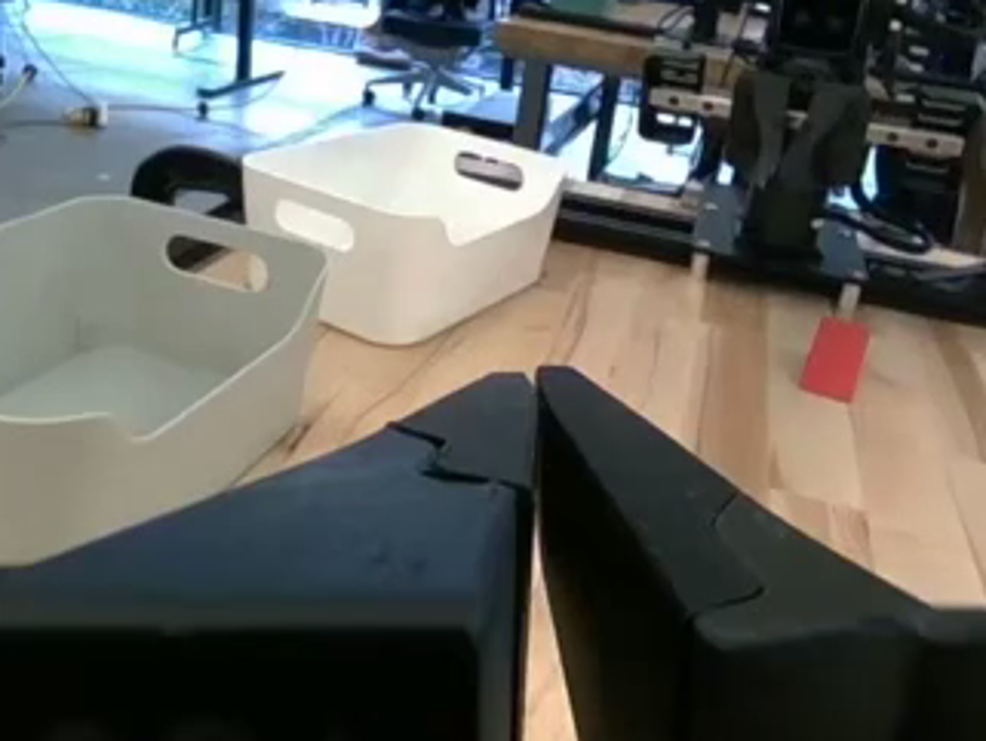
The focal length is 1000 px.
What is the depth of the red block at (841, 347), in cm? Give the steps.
Physical size ≈ 4.5 cm
Edge pixels: (826, 394), (850, 321)
Size in pixels = √((850 - 826)² + (394 - 321)²) = 77 px
Depth = focal length × physical size / size in pixels = 1000 × 4.5 / 77 = 58.4 cm
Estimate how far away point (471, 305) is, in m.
0.61
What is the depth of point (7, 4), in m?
4.72
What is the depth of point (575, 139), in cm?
307.6
